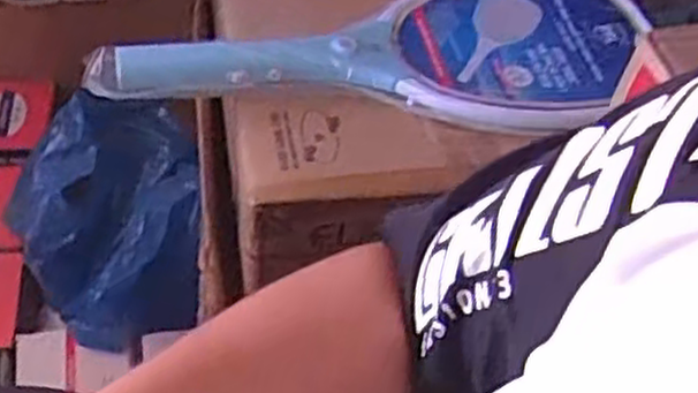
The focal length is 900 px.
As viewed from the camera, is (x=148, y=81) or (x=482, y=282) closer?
(x=482, y=282)

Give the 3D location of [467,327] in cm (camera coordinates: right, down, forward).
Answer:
(4.8, 5.4, 37.3)

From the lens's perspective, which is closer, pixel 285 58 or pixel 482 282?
pixel 482 282

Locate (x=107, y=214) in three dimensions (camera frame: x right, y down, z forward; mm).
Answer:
(-257, 19, 944)

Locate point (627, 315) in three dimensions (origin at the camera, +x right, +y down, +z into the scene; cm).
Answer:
(8.5, 3.7, 28.2)

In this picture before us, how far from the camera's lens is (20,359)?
93.9 cm

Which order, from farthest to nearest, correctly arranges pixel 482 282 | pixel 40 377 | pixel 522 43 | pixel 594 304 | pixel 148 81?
1. pixel 40 377
2. pixel 522 43
3. pixel 148 81
4. pixel 482 282
5. pixel 594 304

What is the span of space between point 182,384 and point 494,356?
123mm

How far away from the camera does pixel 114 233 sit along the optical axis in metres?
0.94

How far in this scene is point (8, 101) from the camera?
43.81 inches

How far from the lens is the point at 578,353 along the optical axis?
296 millimetres

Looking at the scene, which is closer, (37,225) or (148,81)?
(148,81)

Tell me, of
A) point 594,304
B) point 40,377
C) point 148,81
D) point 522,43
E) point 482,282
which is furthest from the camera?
point 40,377

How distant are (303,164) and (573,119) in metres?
0.25

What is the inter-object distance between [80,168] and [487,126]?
0.43 m

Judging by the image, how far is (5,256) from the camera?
38.73 inches

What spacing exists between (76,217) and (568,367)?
0.72 meters

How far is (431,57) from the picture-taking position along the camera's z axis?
820mm

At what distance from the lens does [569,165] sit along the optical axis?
1.157 ft

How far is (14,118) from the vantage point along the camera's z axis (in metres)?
1.11

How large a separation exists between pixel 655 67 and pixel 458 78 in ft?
0.72

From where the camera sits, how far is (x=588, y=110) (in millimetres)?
815

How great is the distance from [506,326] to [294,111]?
0.47m
